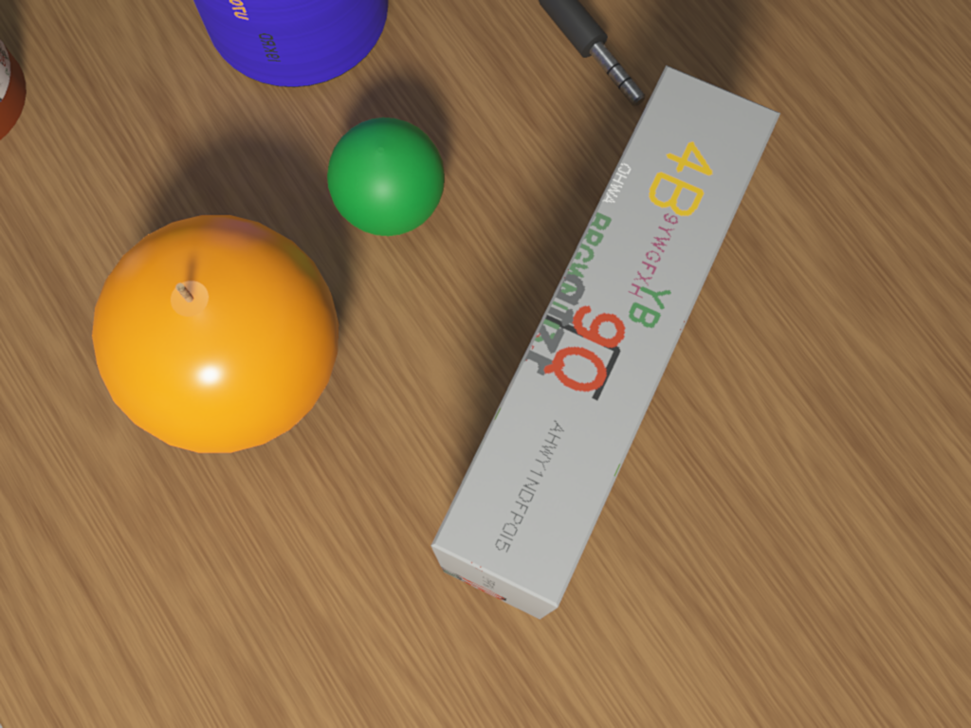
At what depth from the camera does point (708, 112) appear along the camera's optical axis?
0.311 metres

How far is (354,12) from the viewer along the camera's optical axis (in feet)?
1.266

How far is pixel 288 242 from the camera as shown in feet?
1.129

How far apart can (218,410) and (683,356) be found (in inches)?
6.67

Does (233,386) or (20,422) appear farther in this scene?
(20,422)

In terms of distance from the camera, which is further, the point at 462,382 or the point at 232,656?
the point at 462,382

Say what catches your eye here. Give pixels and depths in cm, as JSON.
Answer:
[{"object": "box", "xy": [602, 345], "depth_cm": 29.2}]

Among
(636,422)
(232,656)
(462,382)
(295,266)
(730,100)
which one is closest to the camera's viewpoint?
(636,422)

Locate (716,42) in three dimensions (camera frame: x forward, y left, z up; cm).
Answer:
(42.3, -9.3, 13.0)

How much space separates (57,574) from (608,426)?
0.208 meters

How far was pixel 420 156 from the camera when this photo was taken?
0.367 m

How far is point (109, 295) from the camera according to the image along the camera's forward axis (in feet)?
1.071

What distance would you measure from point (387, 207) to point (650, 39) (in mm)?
139

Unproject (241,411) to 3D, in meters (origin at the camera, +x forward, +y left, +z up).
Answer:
(0.324, 0.076, -0.015)

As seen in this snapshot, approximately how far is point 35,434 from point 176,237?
106mm

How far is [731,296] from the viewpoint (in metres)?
0.394

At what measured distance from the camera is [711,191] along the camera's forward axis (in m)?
0.304

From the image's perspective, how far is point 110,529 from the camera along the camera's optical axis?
0.370 m
